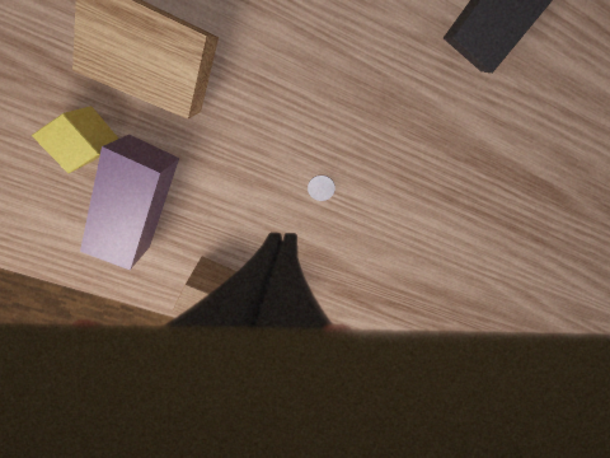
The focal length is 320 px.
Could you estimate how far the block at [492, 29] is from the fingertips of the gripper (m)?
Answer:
0.222m.
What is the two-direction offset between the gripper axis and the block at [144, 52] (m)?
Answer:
0.113m to the left; 0.064m up.
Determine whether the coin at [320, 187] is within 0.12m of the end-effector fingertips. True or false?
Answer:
False.
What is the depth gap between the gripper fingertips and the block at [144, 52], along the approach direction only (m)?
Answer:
0.153m.
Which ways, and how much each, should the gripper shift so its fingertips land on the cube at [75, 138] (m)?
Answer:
0.178m to the left; 0.007m up; 0.150m forward.
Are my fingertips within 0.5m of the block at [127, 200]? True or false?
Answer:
True.
